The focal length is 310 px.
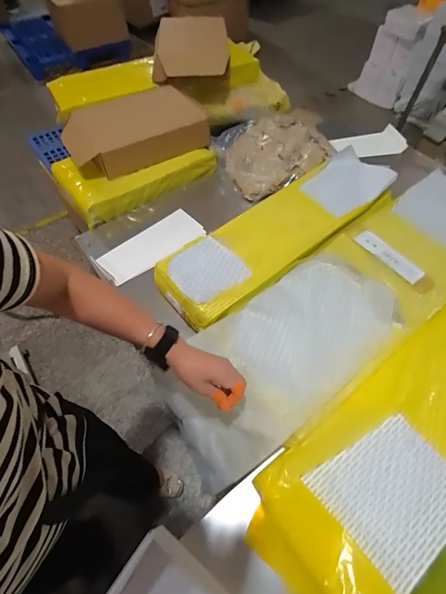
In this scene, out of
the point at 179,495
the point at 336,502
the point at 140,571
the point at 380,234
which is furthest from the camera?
the point at 179,495

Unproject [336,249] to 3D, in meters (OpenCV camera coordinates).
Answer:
(0.289, -0.119, 0.781)

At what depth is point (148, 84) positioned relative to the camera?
4.062 ft

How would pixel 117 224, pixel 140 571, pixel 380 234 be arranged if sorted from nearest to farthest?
pixel 140 571 → pixel 380 234 → pixel 117 224

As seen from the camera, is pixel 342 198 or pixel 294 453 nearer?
pixel 294 453

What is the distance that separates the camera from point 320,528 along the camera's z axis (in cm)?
47.3

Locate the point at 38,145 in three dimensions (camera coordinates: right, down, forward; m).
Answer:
(-0.771, -0.632, 1.283)

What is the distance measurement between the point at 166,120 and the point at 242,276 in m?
0.936

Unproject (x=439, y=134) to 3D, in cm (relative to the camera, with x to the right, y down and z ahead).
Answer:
(138.7, -104.2, 197.3)

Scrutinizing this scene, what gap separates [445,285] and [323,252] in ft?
0.958

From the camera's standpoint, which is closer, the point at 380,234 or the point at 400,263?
the point at 400,263

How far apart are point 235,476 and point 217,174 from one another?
0.909 m

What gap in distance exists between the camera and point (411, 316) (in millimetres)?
704

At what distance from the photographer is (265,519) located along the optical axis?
0.514 meters

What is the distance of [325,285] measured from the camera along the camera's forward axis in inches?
28.94

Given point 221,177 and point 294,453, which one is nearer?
point 294,453

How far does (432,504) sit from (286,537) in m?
0.263

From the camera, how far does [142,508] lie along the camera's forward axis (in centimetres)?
114.7

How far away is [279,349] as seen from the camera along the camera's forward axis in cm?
63.2

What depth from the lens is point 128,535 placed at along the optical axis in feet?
3.620

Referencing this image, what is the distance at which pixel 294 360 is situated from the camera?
2.044 ft

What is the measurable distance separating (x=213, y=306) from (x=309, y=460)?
0.348 metres

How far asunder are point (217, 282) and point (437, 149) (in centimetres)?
218.4
